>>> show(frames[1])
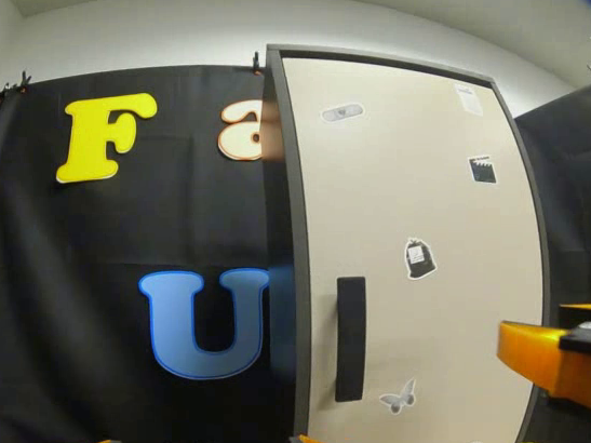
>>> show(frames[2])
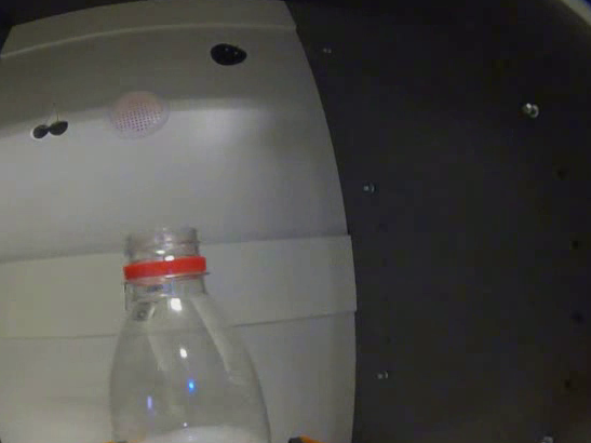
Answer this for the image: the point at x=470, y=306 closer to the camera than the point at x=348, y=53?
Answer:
yes
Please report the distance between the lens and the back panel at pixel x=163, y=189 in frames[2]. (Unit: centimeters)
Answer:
24.2
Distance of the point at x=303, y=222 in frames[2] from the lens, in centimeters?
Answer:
26.5
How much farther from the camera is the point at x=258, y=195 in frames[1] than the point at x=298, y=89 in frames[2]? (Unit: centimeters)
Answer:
54.7
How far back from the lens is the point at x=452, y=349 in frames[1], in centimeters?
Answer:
34.7
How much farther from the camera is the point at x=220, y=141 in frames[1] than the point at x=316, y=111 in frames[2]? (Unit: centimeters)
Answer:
57.5
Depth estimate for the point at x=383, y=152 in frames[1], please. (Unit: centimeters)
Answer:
39.1
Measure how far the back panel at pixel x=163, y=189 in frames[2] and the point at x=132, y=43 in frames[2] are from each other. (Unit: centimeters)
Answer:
18.3
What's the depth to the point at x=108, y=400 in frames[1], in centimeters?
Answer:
60.8
